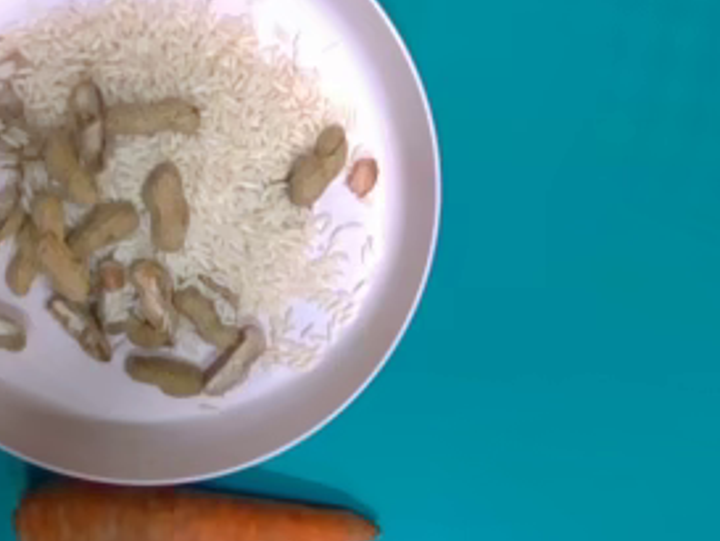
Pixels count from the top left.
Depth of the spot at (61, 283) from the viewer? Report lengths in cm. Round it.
About 26 cm from the camera.
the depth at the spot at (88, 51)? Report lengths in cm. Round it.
The depth is 26 cm.
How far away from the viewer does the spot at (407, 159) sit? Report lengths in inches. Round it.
Depth: 11 in.
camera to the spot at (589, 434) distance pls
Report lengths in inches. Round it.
13 in.
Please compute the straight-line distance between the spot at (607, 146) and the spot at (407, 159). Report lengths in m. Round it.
I'd say 0.08 m.
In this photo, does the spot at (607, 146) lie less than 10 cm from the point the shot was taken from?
No
